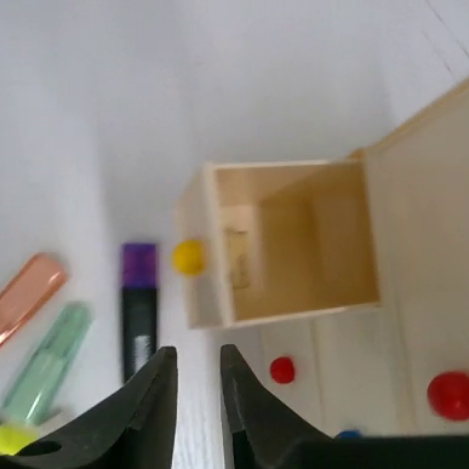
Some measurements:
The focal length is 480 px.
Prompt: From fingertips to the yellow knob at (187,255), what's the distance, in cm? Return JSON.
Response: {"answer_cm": 9.8}

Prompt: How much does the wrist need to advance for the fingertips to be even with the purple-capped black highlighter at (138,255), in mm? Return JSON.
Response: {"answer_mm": 158}

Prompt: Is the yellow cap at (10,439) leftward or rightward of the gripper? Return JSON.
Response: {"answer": "left"}

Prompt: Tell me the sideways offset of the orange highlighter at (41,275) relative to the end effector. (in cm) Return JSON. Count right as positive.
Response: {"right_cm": -11.1}

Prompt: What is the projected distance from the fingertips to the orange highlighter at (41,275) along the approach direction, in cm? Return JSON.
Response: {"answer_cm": 13.5}

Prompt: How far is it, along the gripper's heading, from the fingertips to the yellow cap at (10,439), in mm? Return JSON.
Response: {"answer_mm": 45}

